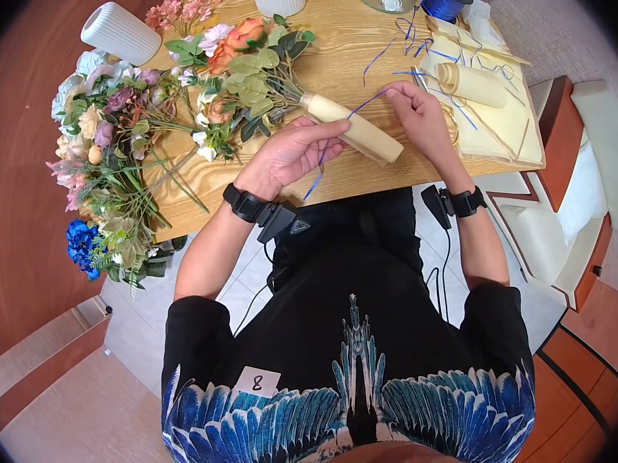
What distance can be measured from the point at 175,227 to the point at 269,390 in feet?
1.117

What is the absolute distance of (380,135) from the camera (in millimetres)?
272

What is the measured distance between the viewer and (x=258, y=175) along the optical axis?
11.57 inches

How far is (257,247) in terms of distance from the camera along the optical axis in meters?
1.091

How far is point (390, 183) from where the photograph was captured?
0.364m

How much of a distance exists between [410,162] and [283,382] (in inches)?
14.18

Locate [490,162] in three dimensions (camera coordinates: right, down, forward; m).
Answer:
(0.344, -0.134, 0.339)

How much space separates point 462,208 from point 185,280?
0.406 m

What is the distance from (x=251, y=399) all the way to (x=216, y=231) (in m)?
0.214

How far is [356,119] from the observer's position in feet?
0.909

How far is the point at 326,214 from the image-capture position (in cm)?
52.4

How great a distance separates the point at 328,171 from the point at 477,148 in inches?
11.27

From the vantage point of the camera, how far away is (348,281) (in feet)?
1.170

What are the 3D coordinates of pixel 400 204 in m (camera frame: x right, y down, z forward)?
(0.205, -0.061, 0.502)

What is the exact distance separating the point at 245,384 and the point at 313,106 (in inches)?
12.92

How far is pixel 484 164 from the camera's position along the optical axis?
34.1cm

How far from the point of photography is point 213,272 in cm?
31.0

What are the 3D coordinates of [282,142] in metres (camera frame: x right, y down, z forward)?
(-0.032, -0.109, 0.276)
